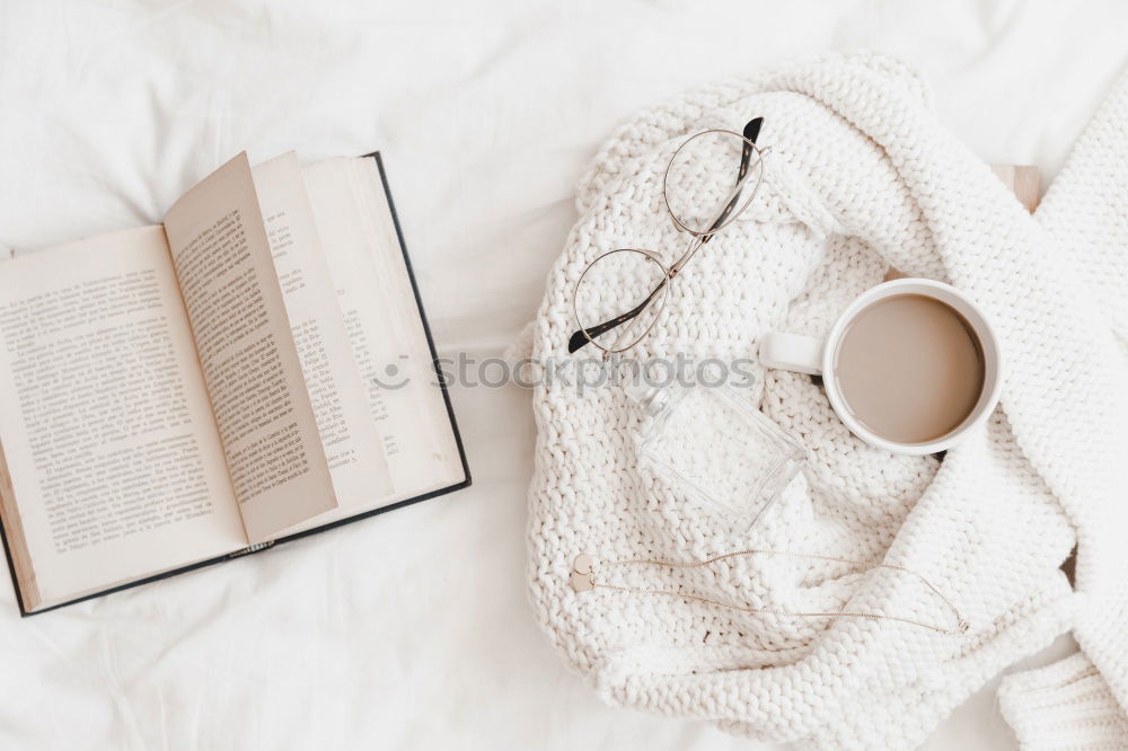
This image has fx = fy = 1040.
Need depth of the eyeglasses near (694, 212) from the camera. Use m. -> Maybe 0.505 m.
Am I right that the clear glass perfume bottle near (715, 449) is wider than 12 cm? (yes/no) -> No.
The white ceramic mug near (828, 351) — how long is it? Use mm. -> About 113 mm.
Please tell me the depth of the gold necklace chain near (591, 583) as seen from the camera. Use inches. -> Around 20.0 in.
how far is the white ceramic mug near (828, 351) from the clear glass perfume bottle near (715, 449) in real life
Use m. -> It comes to 0.073 m.
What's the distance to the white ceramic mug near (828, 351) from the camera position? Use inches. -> Approximately 18.8 in.
